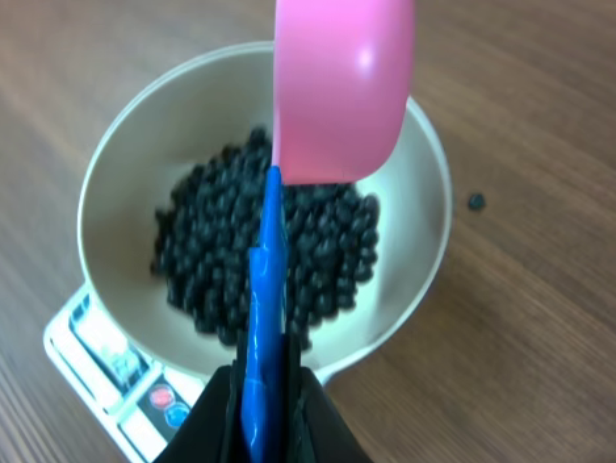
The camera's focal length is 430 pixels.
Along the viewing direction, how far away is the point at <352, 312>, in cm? 22.7cm
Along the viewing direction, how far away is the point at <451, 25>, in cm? 34.7cm
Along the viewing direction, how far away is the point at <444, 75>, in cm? 33.1cm
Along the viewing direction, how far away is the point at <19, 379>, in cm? 26.6cm
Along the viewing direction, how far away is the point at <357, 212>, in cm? 24.4cm
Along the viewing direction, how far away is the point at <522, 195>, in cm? 29.3cm
